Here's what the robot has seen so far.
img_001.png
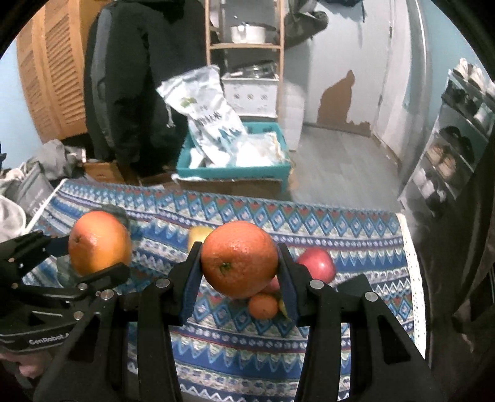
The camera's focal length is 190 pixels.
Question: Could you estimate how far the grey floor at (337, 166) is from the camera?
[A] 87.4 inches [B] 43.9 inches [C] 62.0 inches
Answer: B

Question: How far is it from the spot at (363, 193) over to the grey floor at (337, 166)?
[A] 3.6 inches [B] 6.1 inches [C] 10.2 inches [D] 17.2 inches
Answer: C

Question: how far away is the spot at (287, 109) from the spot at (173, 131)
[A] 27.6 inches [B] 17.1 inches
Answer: A

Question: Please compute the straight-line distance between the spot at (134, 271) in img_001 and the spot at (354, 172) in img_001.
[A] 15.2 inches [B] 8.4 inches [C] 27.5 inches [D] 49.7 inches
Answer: D

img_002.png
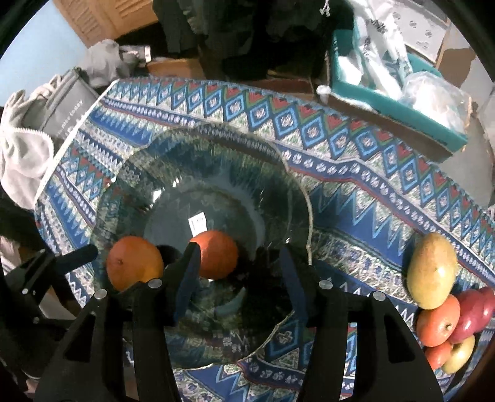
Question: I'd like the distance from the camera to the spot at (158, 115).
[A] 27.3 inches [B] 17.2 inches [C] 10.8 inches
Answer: C

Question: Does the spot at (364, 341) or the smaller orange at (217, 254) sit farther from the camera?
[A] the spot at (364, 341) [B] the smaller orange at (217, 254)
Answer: B

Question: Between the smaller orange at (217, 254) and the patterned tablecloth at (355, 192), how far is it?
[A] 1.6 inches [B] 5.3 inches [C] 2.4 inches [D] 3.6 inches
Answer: B

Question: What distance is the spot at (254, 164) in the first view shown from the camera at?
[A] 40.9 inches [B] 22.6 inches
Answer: B

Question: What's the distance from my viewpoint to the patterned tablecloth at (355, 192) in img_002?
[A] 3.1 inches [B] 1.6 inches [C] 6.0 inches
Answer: C

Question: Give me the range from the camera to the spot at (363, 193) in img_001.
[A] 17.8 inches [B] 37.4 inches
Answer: B

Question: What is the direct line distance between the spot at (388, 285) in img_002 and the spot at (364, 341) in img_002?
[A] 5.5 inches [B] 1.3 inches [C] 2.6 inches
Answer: A

